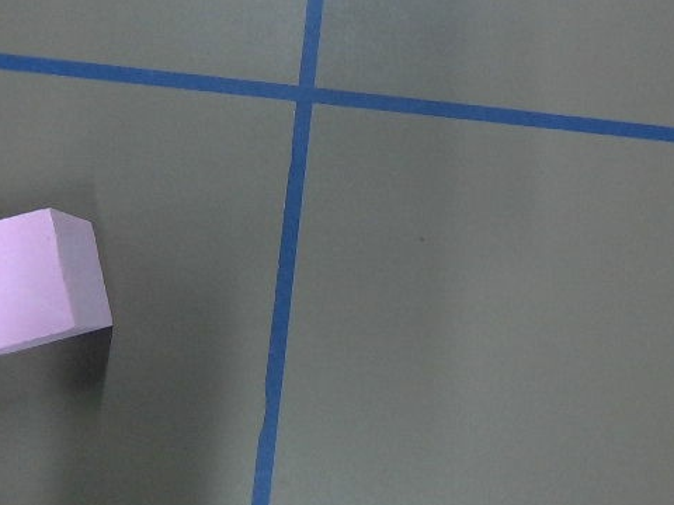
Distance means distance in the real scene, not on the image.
Give an estimate of the distance between the spot at pixel 267,25 and the spot at pixel 393,305. Tell me briefly.
Answer: Roughly 19.4 cm in a straight line.
Where along the depth axis is the spot at pixel 267,25, counting from the camera? Tell me briefly.
Answer: The depth is 41.0 cm.
How far is the spot at pixel 127,379 located from the spot at pixel 591,465? Tell me briefly.
Answer: Roughly 28.1 cm.
